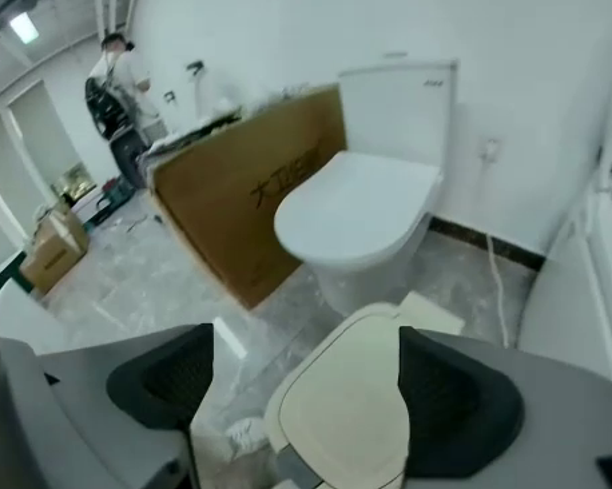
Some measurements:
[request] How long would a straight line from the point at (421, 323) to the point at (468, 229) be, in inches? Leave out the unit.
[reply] 29.5
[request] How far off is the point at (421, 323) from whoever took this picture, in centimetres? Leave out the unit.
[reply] 28.1
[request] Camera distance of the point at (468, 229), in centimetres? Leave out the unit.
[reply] 76.2
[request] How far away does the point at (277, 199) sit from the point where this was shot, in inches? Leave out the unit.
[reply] 26.4
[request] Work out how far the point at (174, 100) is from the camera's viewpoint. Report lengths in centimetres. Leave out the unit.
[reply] 190.1
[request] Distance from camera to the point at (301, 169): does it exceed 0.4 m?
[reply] yes
